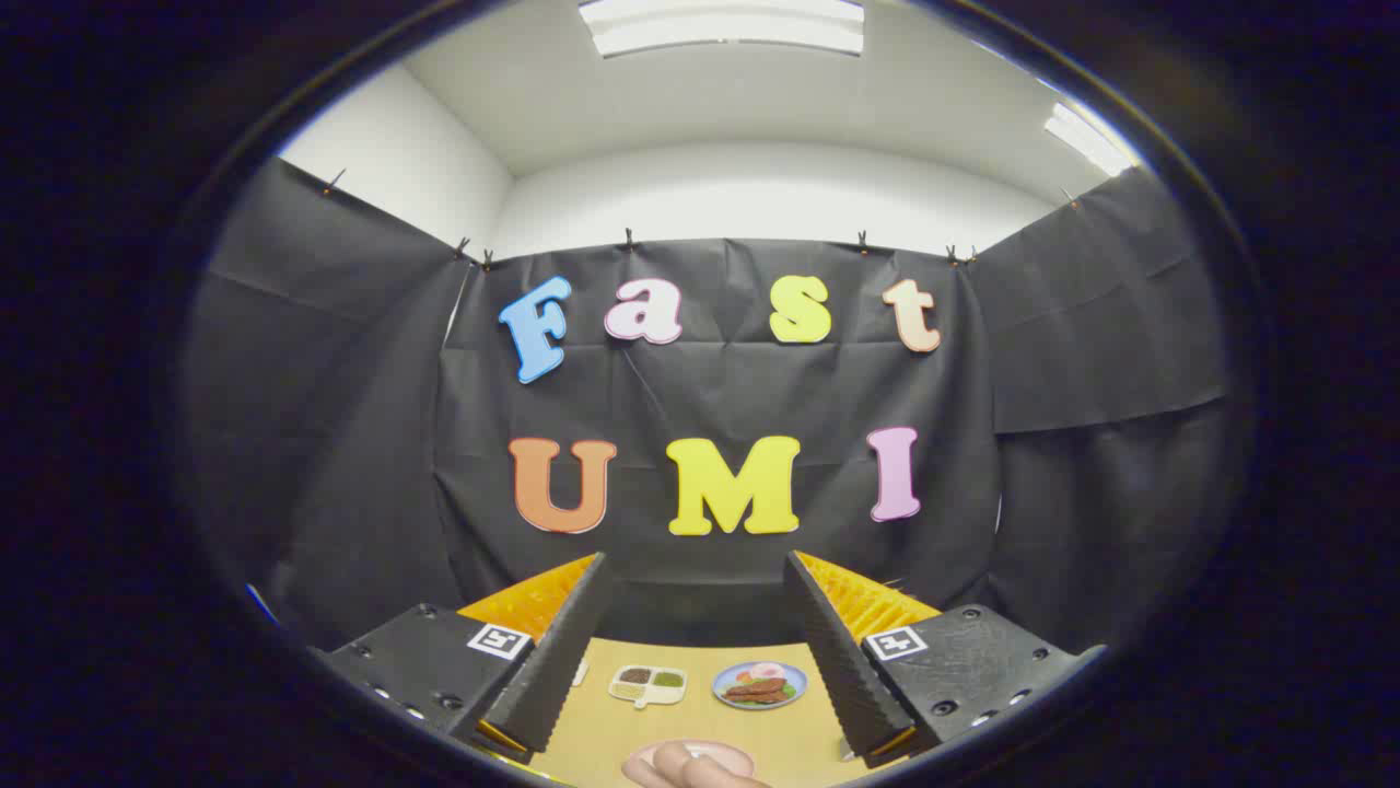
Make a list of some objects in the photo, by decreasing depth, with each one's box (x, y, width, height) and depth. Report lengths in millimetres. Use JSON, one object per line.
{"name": "yellow letter", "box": [769, 275, 62, 69], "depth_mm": 1046}
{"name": "black curtain", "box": [435, 240, 563, 406], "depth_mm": 1020}
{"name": "blue letter F", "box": [499, 276, 72, 108], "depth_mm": 1012}
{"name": "yellow letter", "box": [667, 436, 134, 99], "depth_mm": 918}
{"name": "orange letter U", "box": [509, 438, 108, 96], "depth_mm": 891}

